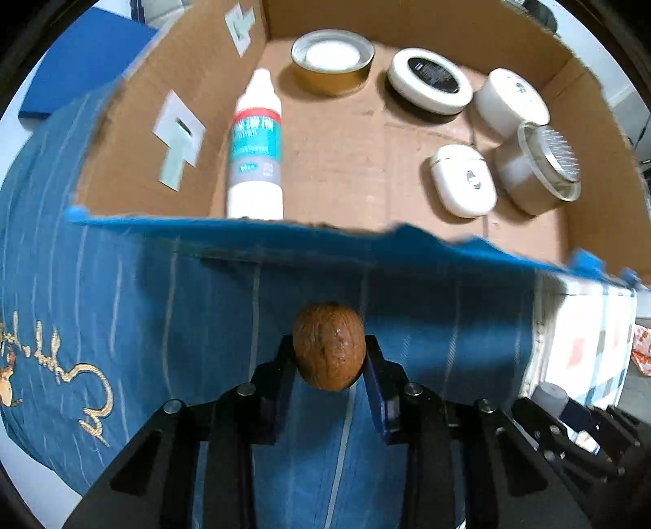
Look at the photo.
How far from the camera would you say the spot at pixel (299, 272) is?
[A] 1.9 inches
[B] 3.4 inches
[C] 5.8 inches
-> [C]
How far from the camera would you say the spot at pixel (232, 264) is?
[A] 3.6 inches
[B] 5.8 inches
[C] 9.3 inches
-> [B]
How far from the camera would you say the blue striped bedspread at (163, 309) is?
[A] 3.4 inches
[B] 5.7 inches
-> [B]
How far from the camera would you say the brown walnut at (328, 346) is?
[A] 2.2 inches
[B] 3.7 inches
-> [B]
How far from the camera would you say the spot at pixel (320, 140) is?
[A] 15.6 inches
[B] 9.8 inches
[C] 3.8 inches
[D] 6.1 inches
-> [D]
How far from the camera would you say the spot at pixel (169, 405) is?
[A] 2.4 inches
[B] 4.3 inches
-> [A]
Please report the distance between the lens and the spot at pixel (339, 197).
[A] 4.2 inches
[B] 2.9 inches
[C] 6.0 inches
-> [C]
